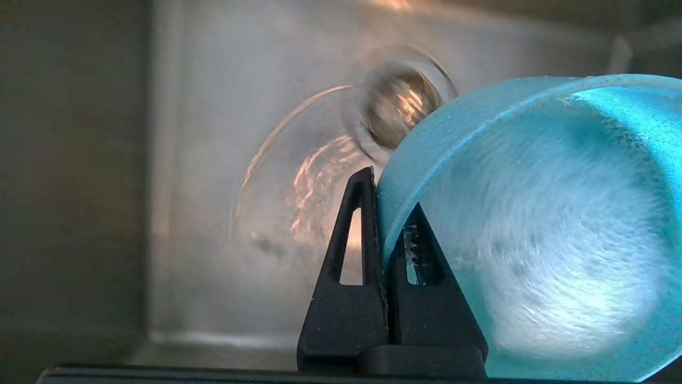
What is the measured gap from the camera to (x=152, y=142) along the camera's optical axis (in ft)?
1.072

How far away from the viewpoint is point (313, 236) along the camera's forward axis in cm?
37.1

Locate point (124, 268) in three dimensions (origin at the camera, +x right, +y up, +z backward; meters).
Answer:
(-0.201, -0.069, -0.324)

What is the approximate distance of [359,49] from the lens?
34.5cm

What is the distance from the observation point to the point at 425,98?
1.191 ft

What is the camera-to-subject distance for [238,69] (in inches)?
13.02

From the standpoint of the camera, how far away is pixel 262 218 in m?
0.360

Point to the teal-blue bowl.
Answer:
(538, 229)

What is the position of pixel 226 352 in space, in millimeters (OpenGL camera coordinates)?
(-120, -167, -369)

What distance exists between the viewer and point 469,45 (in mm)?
358

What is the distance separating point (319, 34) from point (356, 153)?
12.1 cm

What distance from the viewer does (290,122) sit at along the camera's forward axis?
347 millimetres

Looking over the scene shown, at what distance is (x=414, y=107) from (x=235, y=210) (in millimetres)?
212

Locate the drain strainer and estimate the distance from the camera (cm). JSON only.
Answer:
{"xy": [397, 109], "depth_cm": 36.1}

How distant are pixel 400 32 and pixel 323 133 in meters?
0.126

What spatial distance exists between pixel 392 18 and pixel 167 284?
350 mm
